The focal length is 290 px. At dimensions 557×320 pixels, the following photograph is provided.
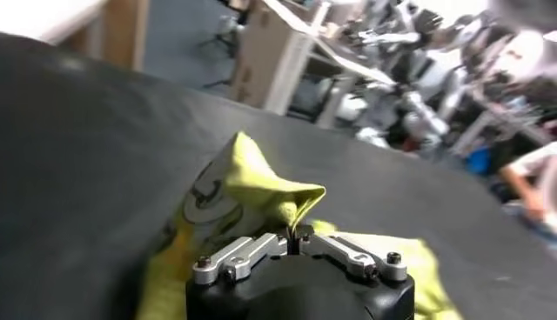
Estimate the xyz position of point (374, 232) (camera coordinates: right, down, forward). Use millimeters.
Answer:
(158, 118, 468)

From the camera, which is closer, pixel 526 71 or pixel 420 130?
pixel 420 130

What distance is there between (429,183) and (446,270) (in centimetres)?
29.3

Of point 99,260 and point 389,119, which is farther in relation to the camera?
point 389,119

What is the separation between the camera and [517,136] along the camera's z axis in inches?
124.13

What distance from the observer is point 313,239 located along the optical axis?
0.200 meters

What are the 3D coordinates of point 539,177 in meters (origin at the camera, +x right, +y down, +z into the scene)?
(1.319, 0.086, 1.432)

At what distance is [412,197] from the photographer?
616mm

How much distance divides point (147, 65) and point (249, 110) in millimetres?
2194

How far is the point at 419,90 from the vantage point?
2.041m

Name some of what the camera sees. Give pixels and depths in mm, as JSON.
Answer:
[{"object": "printed neck label", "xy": [206, 199], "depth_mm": 253}]

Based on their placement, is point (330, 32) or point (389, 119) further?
point (389, 119)

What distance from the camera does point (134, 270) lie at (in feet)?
0.884

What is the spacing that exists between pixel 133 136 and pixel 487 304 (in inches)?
23.54

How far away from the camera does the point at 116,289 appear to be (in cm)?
25.0

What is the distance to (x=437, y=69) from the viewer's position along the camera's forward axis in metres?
1.955

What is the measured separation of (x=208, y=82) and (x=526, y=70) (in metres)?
5.147

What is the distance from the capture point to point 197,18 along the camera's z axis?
411.7 centimetres
